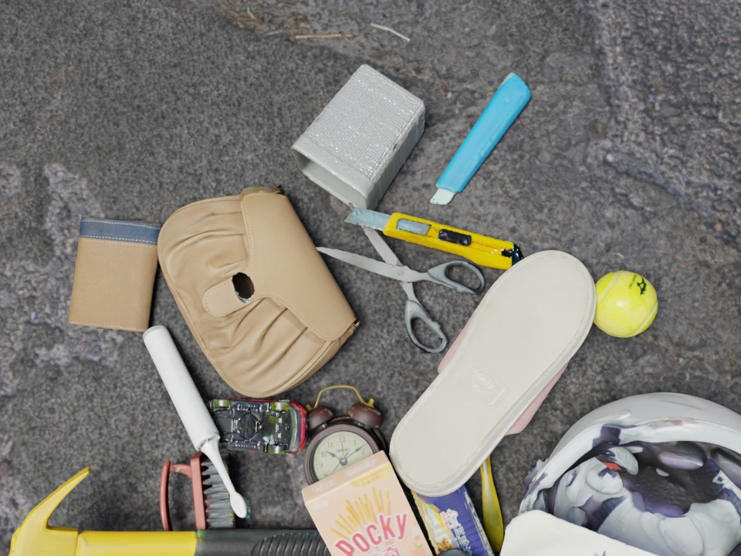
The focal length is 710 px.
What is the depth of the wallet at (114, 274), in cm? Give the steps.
Opposite edges: (122, 220), (108, 328)
Physical size across the view: about 11.4 cm
Size in the image = sqrt((122 - 108)^2 + (328 - 220)^2) = 109 px
Depth = focal length * physical size / size in the image = 710 * 11.4 / 109 = 74.3 cm
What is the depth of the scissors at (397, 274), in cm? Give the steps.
Opposite edges: (321, 246), (437, 353)
Physical size across the view: about 15.8 cm
Size in the image = sqrt((437 - 321)^2 + (353 - 246)^2) = 158 px
Depth = focal length * physical size / size in the image = 710 * 15.8 / 158 = 71.0 cm
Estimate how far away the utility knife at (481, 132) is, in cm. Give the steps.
Opposite edges: (522, 80), (440, 205)
Physical size across the view: about 15.7 cm
Size in the image = sqrt((522 - 440)^2 + (205 - 80)^2) = 149 px
Depth = focal length * physical size / size in the image = 710 * 15.7 / 149 = 74.8 cm
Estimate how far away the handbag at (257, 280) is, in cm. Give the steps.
Opposite edges: (198, 201), (304, 381)
Physical size across the view: about 20.4 cm
Size in the image = sqrt((304 - 198)^2 + (381 - 201)^2) = 209 px
Depth = focal length * physical size / size in the image = 710 * 20.4 / 209 = 69.3 cm
